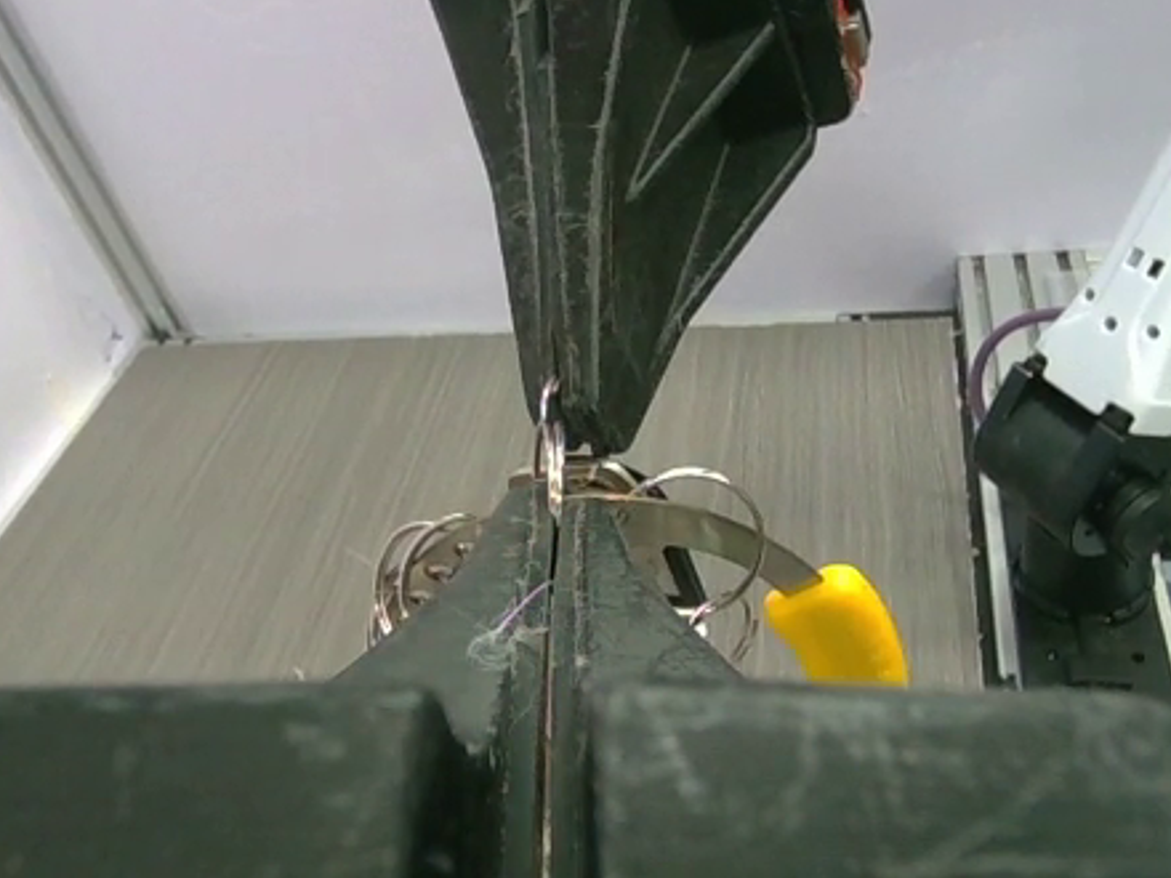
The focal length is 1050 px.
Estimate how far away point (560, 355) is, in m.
0.152
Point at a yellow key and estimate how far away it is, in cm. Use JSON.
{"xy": [839, 626], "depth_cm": 16.1}
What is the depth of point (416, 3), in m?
0.739
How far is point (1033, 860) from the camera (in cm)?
3.1
